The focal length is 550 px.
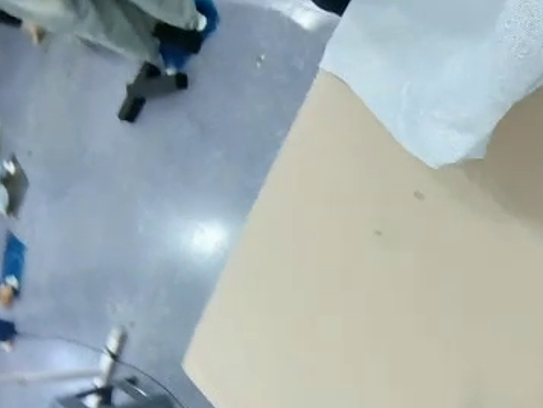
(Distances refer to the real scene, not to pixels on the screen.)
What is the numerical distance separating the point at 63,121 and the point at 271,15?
4.728 feet

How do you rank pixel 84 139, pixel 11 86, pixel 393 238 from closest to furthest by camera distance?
pixel 393 238 < pixel 84 139 < pixel 11 86

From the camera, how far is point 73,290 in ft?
8.47

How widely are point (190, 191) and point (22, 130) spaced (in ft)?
5.59

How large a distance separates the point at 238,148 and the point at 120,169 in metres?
0.71

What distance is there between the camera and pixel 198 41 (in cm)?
213.0

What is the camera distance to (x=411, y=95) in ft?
1.73

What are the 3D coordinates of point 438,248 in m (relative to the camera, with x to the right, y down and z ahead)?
(0.159, 0.042, 0.507)

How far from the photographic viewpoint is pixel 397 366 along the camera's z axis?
0.52 meters

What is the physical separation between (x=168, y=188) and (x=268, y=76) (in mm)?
614

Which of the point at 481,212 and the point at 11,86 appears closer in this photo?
the point at 481,212

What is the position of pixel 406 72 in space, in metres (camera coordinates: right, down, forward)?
(0.137, -0.137, 0.543)

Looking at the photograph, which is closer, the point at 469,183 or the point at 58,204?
the point at 469,183

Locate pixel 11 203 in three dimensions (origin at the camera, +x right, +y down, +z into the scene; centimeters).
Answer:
(-161.6, -2.9, 316.7)

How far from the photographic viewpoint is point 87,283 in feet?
8.20

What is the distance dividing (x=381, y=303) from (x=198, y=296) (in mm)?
1515

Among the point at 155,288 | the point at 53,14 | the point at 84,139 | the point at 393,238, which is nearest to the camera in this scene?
the point at 393,238

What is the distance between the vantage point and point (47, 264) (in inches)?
109.61

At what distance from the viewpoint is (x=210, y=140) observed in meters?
2.02

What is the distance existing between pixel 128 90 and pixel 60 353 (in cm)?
140.4

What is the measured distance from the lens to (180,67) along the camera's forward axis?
218.6cm

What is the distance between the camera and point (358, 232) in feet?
1.87
